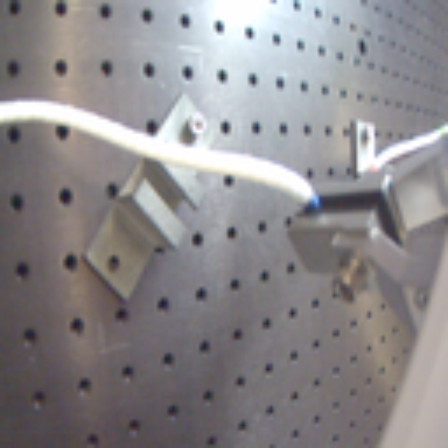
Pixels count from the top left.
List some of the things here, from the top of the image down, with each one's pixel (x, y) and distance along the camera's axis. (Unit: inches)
metal bolt: [197, 124], 8.1 in
metal bracket: [362, 134], 11.9 in
metal bracket: [141, 222], 7.0 in

